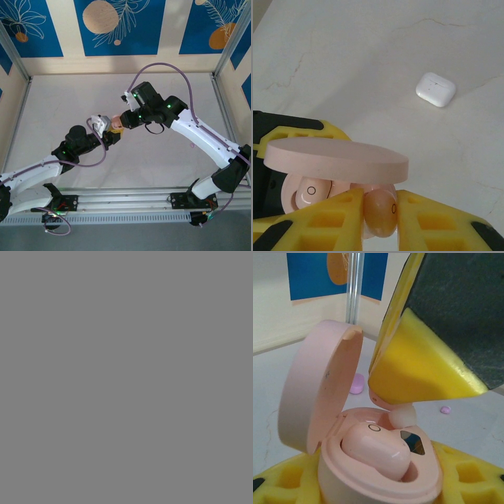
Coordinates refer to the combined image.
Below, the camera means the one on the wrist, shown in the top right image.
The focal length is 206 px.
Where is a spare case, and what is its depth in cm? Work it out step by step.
Pixel: (435, 89)
Opposite edges: (420, 80), (452, 98)
Size in pixels = √((452 - 420)² + (98 - 80)²) = 37 px
Physical size ≈ 5.8 cm
Distance = focal length · physical size / size in pixels = 206 · 5.8 / 37 = 32.3 cm
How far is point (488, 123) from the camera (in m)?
0.308
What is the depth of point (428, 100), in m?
0.332
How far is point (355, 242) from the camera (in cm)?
6.2
